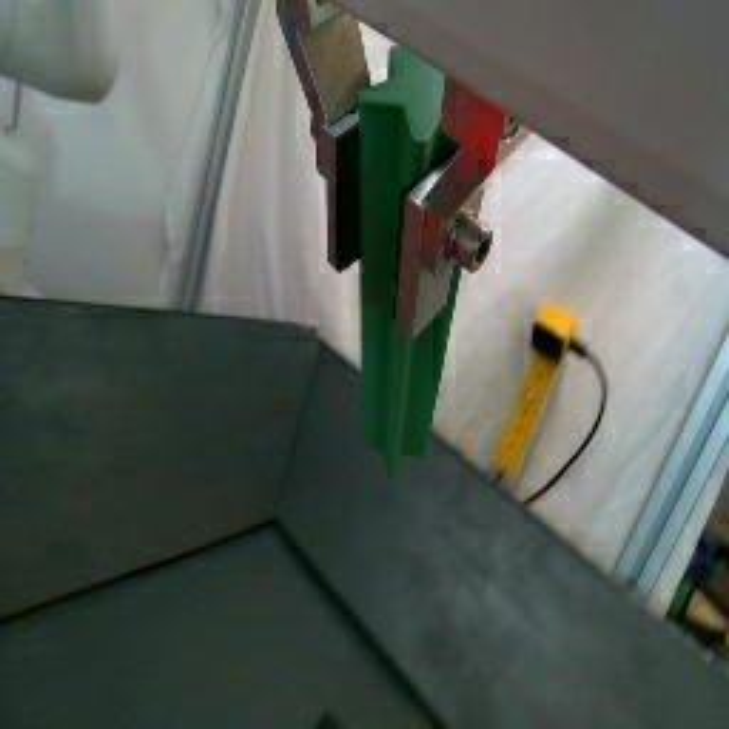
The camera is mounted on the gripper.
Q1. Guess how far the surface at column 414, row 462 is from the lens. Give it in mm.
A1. The surface at column 414, row 462 sits 583 mm from the camera.

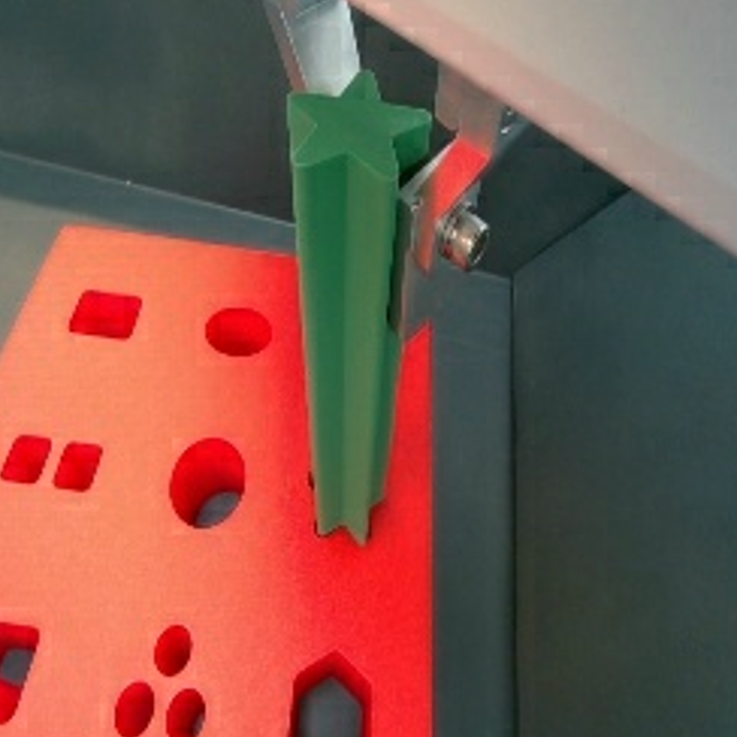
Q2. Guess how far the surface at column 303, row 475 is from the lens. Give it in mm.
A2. The surface at column 303, row 475 sits 231 mm from the camera.

